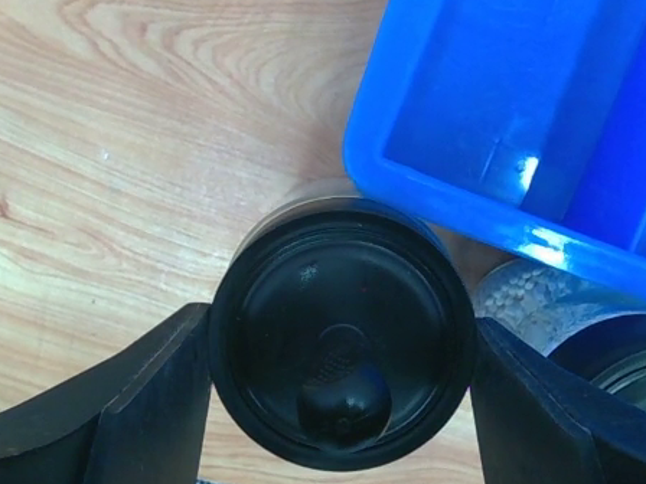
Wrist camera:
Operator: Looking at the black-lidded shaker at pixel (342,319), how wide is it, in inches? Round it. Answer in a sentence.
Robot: In reality, the black-lidded shaker at pixel (342,319) is 2 in wide.
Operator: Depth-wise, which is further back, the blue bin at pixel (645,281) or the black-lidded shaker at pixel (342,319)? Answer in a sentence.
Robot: Checking the blue bin at pixel (645,281) against the black-lidded shaker at pixel (342,319), the farther from the camera turns out to be the blue bin.
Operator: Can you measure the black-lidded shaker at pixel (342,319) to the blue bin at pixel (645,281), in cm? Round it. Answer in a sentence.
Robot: The real-world distance between the black-lidded shaker at pixel (342,319) and the blue bin at pixel (645,281) is approximately 9 cm.
